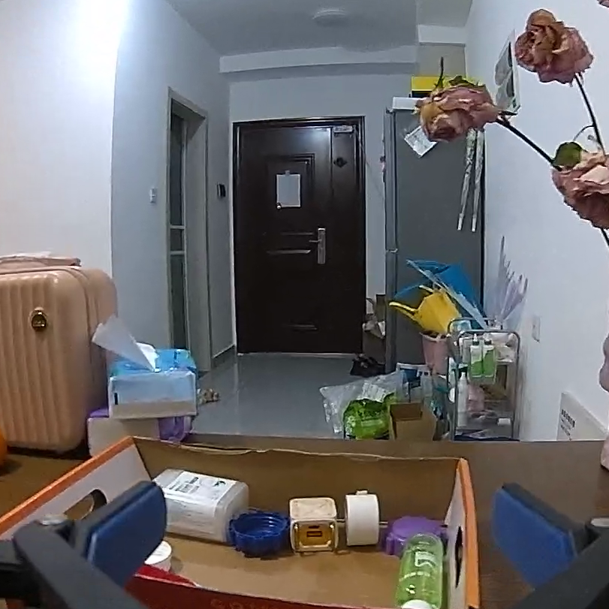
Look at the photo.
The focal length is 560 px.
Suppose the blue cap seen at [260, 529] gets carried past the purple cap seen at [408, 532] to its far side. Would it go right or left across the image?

right

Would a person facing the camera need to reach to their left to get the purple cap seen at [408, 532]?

yes

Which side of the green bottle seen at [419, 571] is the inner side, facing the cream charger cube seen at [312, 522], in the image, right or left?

left

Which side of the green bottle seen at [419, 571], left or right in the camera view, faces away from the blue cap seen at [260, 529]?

right

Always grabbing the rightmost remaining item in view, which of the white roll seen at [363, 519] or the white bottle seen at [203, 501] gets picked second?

the white bottle

